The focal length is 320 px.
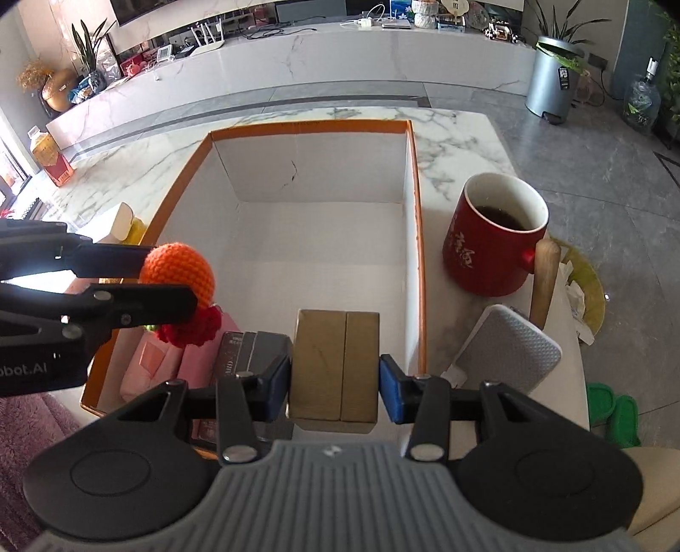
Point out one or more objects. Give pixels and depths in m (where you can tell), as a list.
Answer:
- red mug (495, 242): 0.232 m
- orange box (306, 125): 0.291 m
- bottle (51, 159)
- gold box (336, 365): 0.129 m
- wooden handle (544, 280): 0.212 m

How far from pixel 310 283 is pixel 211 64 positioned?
5.786ft

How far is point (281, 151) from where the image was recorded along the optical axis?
32.0 cm

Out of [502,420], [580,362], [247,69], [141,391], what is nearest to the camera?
[502,420]

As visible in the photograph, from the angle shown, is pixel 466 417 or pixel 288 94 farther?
pixel 288 94

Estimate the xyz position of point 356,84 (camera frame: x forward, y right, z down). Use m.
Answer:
(1.429, 0.105, -1.057)

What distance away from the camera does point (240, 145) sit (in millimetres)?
316

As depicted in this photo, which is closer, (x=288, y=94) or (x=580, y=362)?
(x=580, y=362)

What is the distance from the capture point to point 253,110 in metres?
1.397

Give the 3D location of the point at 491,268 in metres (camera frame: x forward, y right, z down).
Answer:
(0.254, 0.135, -0.015)

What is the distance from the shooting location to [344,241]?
34.6 cm

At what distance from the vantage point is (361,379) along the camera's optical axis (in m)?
0.126

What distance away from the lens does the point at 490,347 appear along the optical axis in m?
0.202

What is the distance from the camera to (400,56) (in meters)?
1.292

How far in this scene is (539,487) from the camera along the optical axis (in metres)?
0.040

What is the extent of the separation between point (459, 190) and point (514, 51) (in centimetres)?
151.5

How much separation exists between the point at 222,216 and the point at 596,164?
1529 millimetres

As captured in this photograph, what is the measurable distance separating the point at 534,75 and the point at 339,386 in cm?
176.0
